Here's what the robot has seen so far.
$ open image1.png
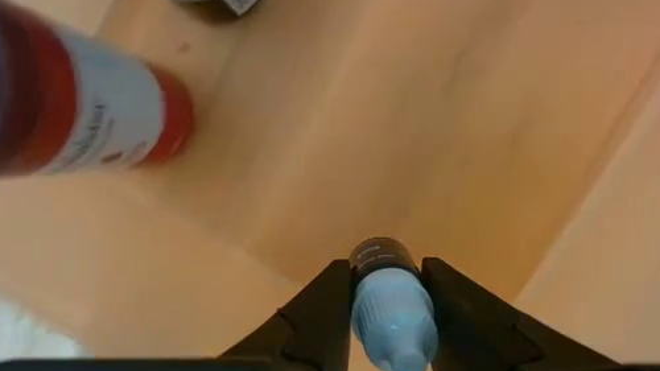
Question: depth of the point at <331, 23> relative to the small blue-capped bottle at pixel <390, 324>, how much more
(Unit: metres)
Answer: About 0.062 m.

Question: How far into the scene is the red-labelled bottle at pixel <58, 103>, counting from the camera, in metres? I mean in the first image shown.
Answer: About 0.083 m.

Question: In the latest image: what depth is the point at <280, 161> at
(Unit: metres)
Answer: About 0.146 m.

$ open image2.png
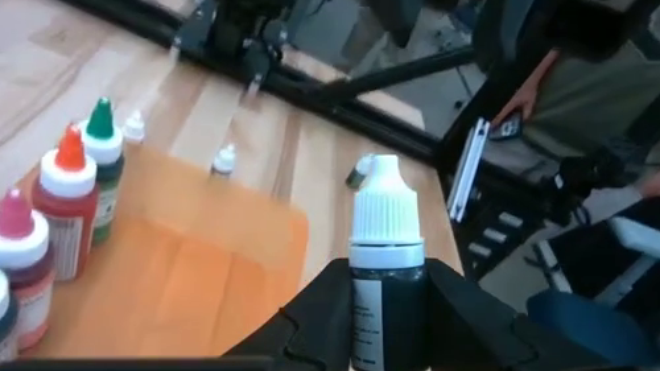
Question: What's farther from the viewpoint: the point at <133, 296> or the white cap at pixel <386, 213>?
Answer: The point at <133, 296>.

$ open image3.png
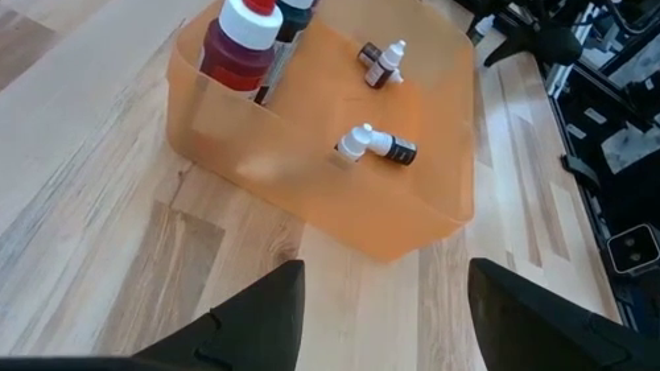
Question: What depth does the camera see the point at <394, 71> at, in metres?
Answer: About 0.399 m.

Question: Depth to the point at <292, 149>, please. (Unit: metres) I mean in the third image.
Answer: About 0.227 m.

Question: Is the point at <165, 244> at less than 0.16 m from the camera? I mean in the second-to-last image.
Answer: No.

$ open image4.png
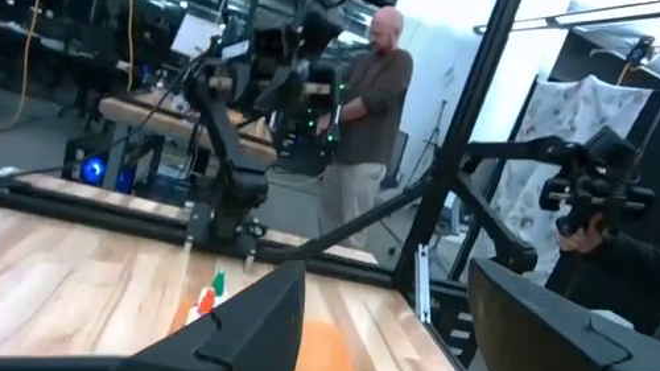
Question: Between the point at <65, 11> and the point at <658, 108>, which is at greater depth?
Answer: The point at <65, 11>.

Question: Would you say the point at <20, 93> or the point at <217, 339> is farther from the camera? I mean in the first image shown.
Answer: The point at <217, 339>.

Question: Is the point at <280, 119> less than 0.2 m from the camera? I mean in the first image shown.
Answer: Yes.

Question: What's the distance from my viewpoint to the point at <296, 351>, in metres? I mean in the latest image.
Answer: About 0.093 m.

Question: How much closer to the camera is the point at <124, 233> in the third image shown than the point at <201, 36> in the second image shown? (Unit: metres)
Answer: 0.371 m.

